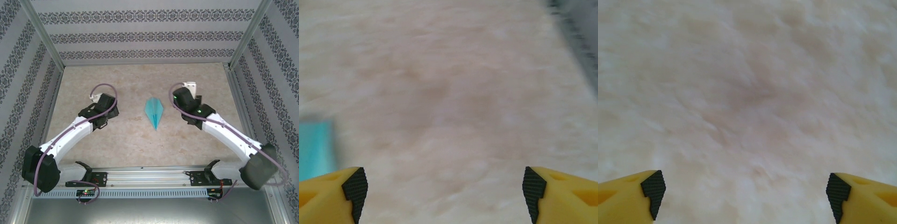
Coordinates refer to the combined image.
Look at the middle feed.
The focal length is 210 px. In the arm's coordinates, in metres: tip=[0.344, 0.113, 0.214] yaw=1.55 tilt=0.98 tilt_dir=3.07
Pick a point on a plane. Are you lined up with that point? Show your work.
Plane: at (302, 151)
Where the gripper would land if lowered vertically: (431, 204)
Gap right in the picture ≈ -0.175 m
Gap up in the picture ≈ 0.061 m
Picture right, in the arm's axes = (cos(yaw), sin(yaw)) = (cos(1.55), sin(1.55)) = (0.021, 1.000)
Picture up, in the arm's axes = (-sin(yaw), cos(yaw)) = (-1.000, 0.021)
Move = gap right × picture right + gap up × picture up = -0.175 × (0.021, 1.000) + 0.061 × (-1.000, 0.021) = (-0.065, -0.174) m
Target = tip + move = (0.344, 0.113) + (-0.065, -0.174) = (0.279, -0.061) m
Length of the move = √((-0.065)² + (-0.174)²) = 0.186 m
Lined up (within 0.02 m)? 0.186 ≥ 0.02, so no
